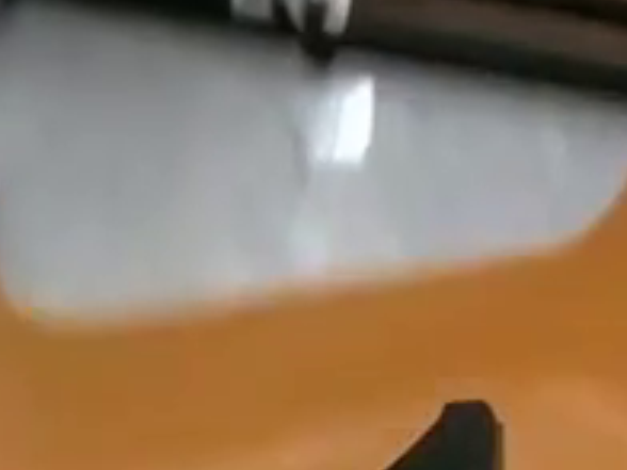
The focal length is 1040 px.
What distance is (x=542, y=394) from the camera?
350mm

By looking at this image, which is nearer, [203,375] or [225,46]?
[203,375]

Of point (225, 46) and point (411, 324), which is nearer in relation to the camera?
point (411, 324)

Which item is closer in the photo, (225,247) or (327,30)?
(225,247)

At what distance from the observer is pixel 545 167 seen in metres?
0.425

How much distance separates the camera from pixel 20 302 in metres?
0.357

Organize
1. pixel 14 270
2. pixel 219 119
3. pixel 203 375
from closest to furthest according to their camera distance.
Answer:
pixel 203 375 < pixel 14 270 < pixel 219 119

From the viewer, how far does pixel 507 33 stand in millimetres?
455

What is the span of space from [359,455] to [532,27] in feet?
0.745

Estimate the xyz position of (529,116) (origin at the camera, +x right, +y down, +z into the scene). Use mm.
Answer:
(93, -51, 442)

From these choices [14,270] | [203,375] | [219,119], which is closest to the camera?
[203,375]

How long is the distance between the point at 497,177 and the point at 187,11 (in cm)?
14.3

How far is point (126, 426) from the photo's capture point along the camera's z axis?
318 mm

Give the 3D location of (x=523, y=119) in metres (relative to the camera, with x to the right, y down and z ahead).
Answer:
(0.090, -0.050, 0.440)

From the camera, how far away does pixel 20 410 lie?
0.305 meters

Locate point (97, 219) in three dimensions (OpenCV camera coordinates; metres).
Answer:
(-0.071, -0.005, 0.379)

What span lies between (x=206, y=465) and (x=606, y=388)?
0.135 metres

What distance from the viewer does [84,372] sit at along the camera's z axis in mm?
306

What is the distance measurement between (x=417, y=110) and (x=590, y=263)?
0.143m

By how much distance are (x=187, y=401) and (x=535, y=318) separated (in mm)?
111

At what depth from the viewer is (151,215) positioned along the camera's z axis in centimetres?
38.3

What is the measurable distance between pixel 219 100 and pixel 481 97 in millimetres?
109

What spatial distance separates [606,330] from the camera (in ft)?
1.084
